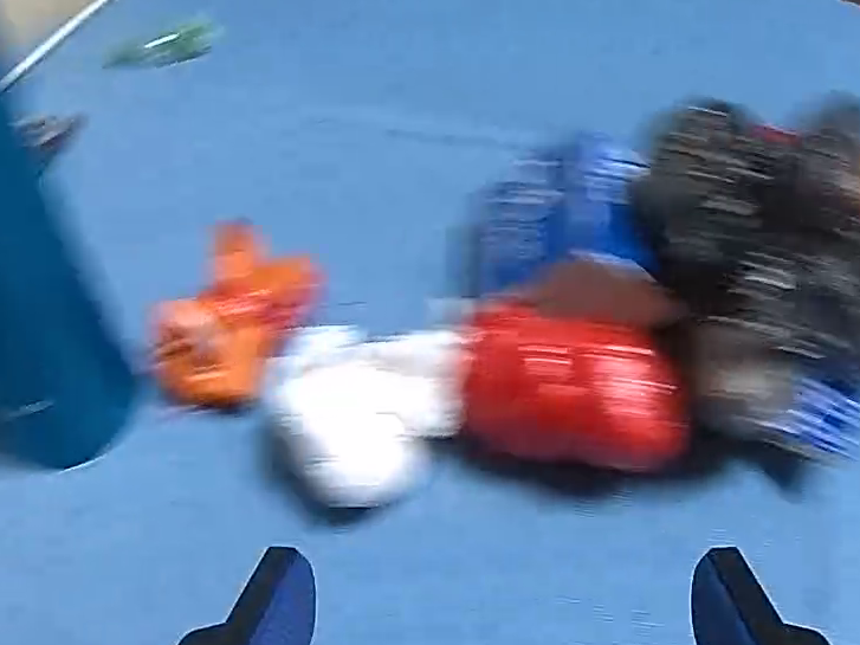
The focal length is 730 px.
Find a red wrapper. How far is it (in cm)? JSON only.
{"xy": [577, 391], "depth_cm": 22.3}
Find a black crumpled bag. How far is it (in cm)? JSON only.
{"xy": [773, 225], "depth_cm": 22.4}
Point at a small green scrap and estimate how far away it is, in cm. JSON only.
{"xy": [169, 42], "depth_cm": 44.9}
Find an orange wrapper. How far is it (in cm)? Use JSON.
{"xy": [234, 320], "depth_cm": 26.4}
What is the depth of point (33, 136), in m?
0.378
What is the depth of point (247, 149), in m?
0.369
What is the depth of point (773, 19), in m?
0.516
